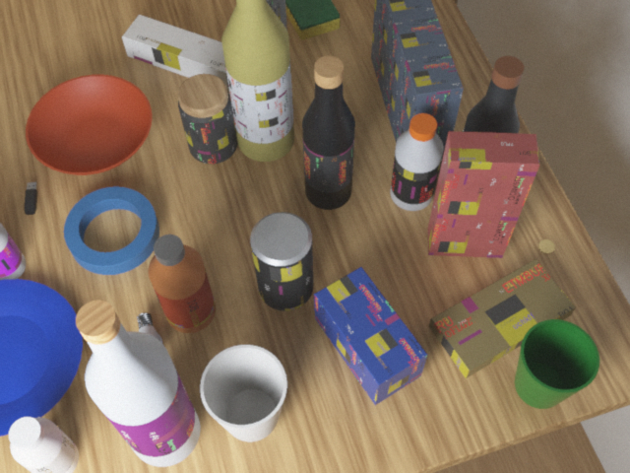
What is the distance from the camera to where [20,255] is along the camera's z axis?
3.118 feet

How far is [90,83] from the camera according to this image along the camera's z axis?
107.3 centimetres

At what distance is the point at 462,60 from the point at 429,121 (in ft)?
0.889

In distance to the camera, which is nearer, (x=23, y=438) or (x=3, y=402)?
(x=23, y=438)

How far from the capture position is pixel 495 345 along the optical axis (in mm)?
883

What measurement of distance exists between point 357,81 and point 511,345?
0.435m

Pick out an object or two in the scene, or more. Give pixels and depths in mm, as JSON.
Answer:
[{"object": "USB stick", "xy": [31, 198], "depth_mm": 1004}, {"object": "cup", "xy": [554, 363], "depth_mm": 882}]

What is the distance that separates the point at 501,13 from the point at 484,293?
747mm

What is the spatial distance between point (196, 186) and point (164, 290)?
0.228m

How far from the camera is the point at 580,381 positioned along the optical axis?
0.828 meters

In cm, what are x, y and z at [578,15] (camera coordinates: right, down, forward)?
(40.4, -33.9, 121.9)

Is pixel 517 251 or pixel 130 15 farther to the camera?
pixel 130 15

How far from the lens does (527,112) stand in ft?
4.861

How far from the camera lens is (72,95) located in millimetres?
1073

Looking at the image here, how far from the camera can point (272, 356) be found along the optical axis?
80.5cm

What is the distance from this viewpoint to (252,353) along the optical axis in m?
0.818

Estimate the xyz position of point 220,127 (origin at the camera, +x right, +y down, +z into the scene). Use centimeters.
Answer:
(-11.7, -13.4, 97.6)
